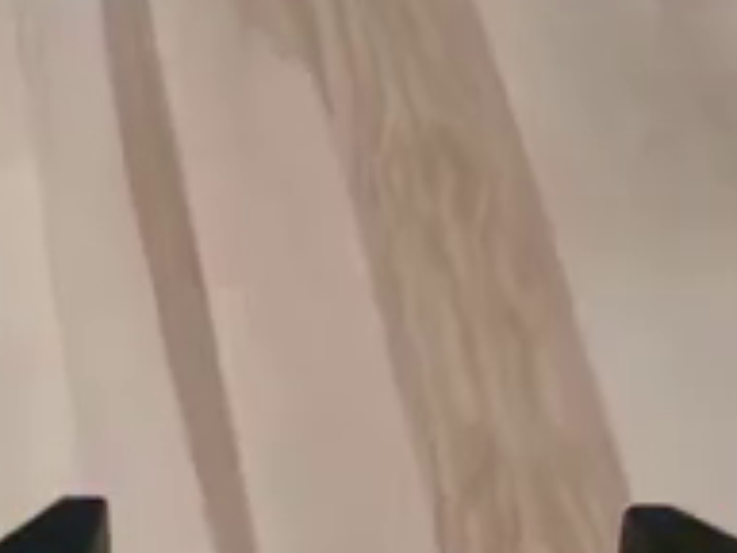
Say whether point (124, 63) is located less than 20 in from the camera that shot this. yes
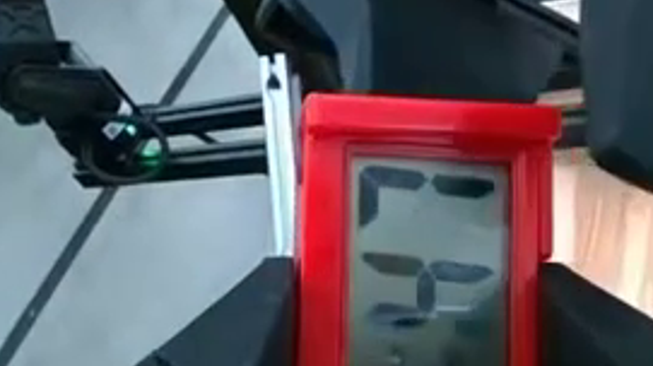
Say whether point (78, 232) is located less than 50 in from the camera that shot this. no
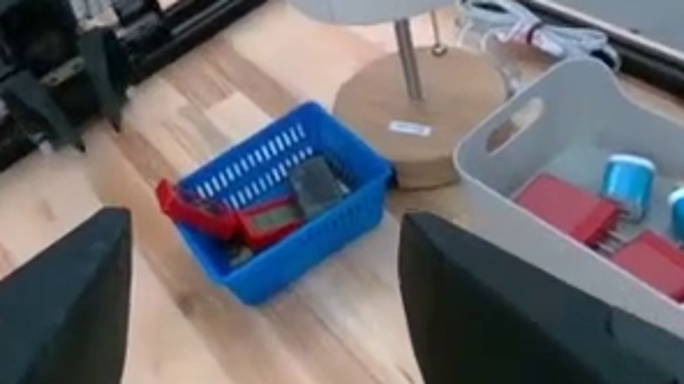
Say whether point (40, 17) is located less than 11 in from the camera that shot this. no
